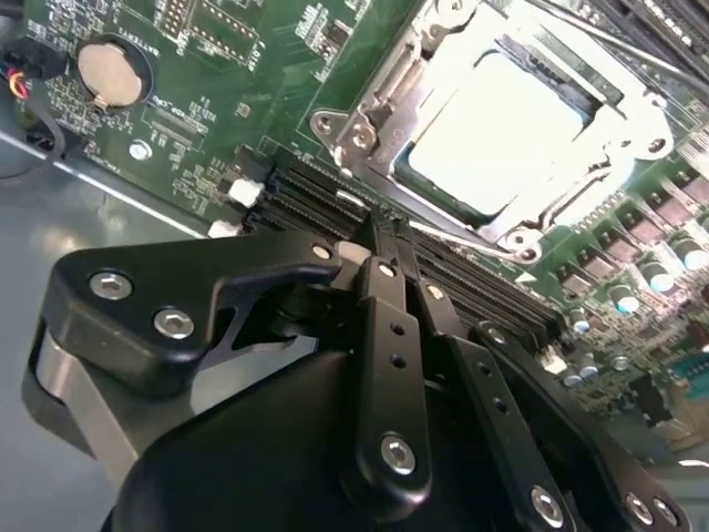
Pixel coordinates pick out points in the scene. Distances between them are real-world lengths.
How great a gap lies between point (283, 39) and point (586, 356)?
18.8 centimetres

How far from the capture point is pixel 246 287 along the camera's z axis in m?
0.091

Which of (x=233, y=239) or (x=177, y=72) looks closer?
(x=233, y=239)

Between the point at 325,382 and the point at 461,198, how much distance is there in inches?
3.77

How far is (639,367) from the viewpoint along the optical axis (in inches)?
8.25

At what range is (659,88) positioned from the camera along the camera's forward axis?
131 mm

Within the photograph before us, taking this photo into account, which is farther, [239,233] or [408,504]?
[239,233]

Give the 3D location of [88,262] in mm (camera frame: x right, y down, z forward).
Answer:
(-44, 0, 73)

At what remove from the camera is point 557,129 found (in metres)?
0.135

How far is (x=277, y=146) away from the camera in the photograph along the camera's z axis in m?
0.155

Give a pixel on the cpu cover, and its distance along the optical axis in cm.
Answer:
(377, 93), 13.5 cm

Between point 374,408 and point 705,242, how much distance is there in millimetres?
161

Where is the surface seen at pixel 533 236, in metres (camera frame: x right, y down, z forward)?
(0.067, -0.010, 0.162)

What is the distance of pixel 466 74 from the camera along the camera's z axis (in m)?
0.128

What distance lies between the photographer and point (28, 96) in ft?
0.433

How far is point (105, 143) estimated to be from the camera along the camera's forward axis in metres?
0.160

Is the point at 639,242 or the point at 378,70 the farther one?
the point at 639,242

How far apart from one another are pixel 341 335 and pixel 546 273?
0.369 ft
